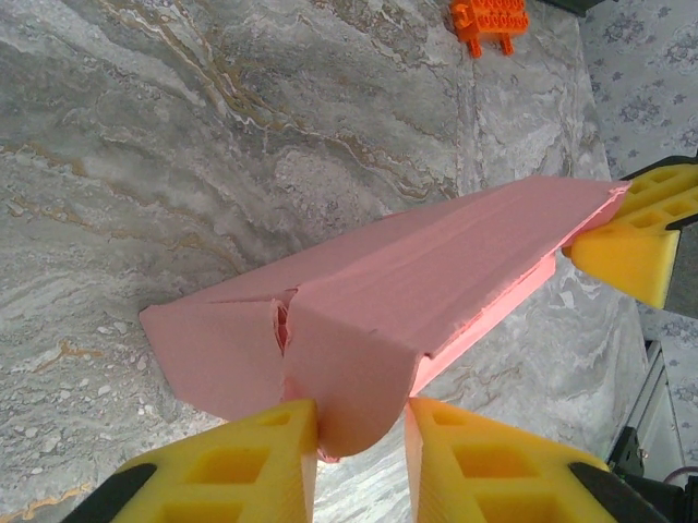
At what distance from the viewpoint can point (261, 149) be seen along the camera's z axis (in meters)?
0.218

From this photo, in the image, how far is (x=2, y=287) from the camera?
0.473 feet

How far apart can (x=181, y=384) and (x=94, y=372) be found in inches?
1.25

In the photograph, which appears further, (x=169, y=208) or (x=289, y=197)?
(x=289, y=197)

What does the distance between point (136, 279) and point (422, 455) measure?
0.475 ft

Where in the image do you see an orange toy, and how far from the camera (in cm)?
(491, 20), 35.0 cm

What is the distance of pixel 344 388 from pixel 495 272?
0.049m

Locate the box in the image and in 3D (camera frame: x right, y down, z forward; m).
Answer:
[436, 283], at (0.021, 0.005, 0.107)

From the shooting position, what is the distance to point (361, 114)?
10.62 inches

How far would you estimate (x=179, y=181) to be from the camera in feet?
0.618

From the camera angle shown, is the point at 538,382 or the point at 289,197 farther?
the point at 538,382

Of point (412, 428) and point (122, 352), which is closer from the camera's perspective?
point (412, 428)

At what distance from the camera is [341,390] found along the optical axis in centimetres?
9.6

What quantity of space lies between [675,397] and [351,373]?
0.831 m

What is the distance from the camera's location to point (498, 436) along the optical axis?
0.232 feet

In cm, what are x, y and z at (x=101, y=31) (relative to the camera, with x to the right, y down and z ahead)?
(-10.3, -9.4, 17.2)

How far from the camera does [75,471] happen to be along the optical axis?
154 mm

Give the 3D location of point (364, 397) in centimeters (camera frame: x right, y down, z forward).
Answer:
(0.2, 2.9, 9.1)

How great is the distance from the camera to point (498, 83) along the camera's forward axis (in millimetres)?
396
